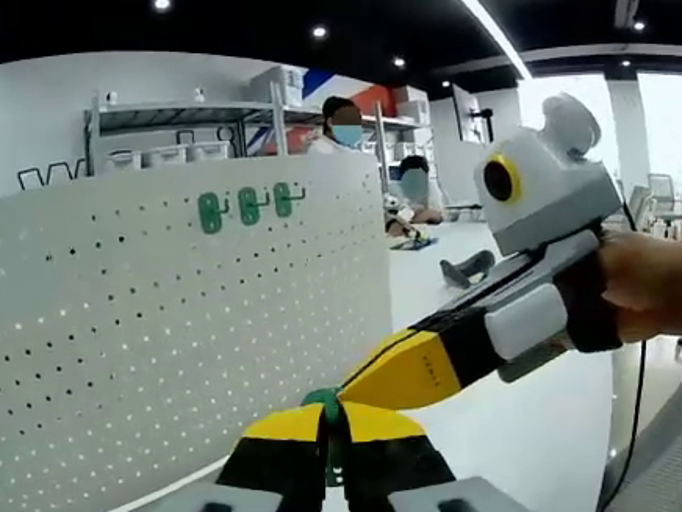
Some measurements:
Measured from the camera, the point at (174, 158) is 78.6 inches away.
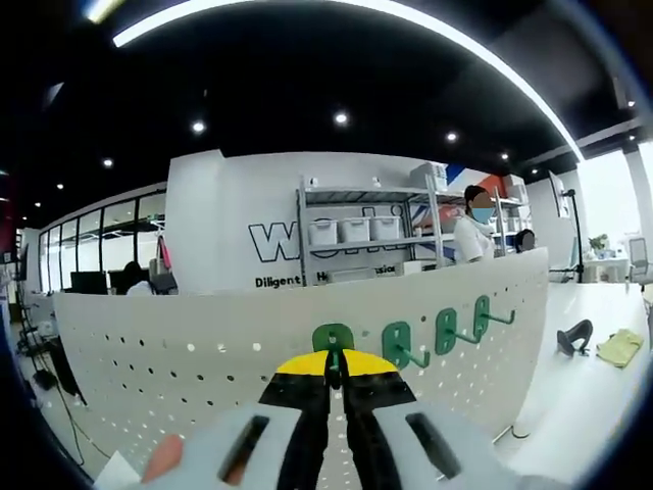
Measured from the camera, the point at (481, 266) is 6.9 inches away.
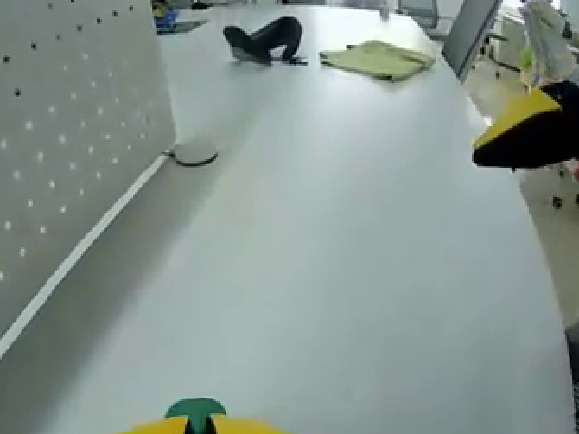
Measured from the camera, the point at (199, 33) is 40.5 inches away.
